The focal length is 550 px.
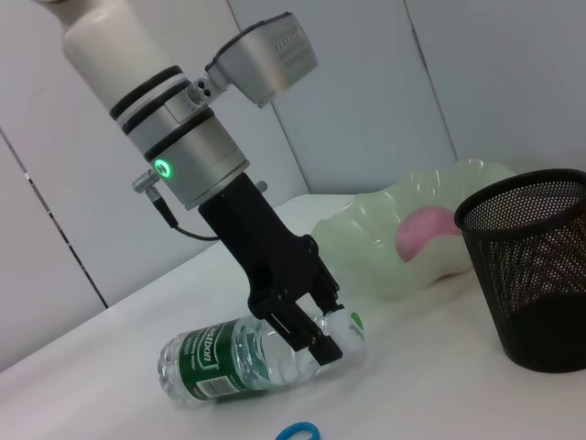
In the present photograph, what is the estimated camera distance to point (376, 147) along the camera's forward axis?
31.41 inches

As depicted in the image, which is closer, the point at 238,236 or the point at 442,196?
the point at 238,236

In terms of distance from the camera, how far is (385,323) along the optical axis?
0.483m

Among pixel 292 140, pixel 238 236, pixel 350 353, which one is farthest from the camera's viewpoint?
pixel 292 140

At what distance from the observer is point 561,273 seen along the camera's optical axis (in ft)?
1.064

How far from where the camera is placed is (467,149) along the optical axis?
0.658 m

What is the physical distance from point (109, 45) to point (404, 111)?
1.512 feet

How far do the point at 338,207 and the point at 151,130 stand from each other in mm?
534

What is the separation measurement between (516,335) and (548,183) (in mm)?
102

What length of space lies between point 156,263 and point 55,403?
0.334 meters

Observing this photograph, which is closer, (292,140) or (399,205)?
(399,205)

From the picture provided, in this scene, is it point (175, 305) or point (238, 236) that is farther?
point (175, 305)

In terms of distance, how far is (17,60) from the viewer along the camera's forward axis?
0.785m

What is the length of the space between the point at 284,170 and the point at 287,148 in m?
0.039

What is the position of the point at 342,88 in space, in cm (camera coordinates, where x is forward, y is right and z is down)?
(79.4, 6.2, -19.0)

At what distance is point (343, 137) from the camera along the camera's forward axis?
85.2cm

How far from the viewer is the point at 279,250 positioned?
1.212ft

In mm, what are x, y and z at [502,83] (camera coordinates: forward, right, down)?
(573, 208, -141)

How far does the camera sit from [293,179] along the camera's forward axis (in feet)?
3.327

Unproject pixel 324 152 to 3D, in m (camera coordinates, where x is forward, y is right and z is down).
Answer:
(0.919, 0.042, -0.114)

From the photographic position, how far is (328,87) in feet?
2.695

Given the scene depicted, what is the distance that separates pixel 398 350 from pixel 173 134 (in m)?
0.241

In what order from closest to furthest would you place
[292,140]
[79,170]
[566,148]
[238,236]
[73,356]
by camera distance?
[238,236], [566,148], [73,356], [79,170], [292,140]
